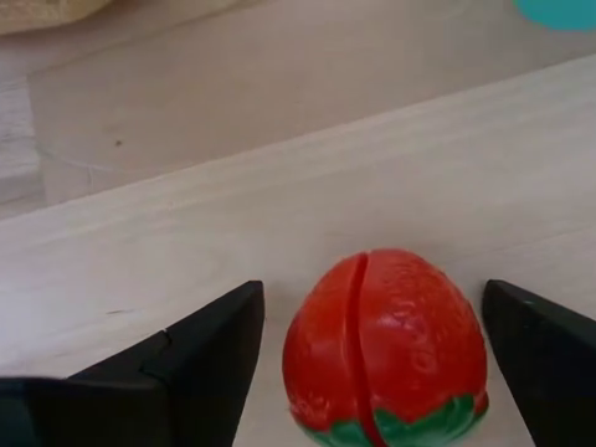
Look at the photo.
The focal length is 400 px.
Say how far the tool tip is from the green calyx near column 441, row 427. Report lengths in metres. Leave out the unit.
0.041
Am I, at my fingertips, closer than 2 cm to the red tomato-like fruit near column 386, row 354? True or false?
false
